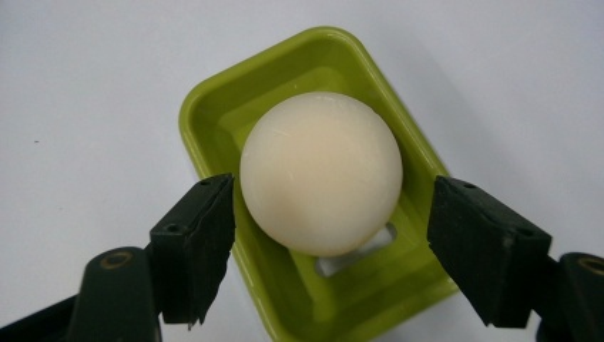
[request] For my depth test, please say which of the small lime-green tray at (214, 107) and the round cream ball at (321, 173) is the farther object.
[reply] The small lime-green tray.
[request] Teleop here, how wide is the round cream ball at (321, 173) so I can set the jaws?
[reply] 2.5 in.
